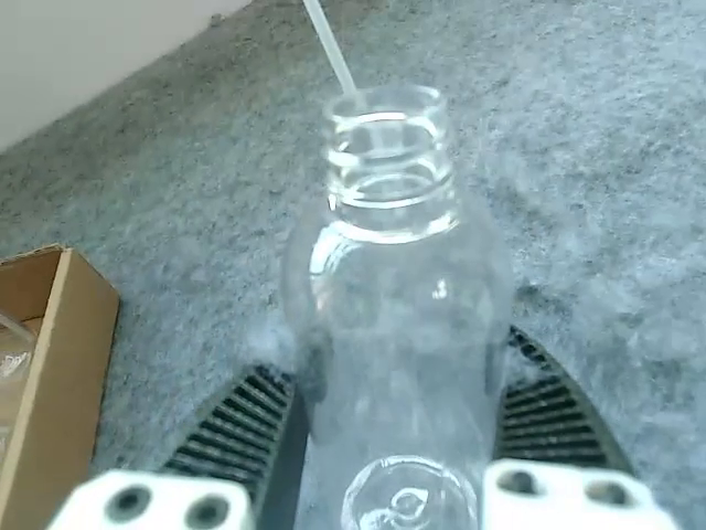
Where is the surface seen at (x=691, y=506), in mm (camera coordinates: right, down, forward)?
(104, 74, 151)

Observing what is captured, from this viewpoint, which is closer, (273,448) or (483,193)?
(273,448)

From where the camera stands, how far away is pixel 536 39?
305 mm

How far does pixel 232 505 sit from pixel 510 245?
0.177 m

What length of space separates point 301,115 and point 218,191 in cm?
7.3

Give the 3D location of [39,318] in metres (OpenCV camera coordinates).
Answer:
(-0.161, 0.028, 0.257)

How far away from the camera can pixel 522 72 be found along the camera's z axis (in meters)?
0.290

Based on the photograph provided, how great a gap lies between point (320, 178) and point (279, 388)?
18.5 cm

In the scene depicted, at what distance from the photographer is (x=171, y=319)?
0.790ft

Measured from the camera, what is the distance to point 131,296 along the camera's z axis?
255 mm

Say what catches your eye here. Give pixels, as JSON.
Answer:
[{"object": "clear bottle", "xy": [396, 299]}]

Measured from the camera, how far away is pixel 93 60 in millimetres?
374

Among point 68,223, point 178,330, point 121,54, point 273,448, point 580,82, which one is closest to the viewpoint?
point 273,448

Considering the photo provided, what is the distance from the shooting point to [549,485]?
7.4cm

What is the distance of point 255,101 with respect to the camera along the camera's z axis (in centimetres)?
33.4

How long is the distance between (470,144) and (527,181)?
0.133ft

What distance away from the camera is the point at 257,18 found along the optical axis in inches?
15.58

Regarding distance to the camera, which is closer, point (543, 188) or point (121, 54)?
point (543, 188)
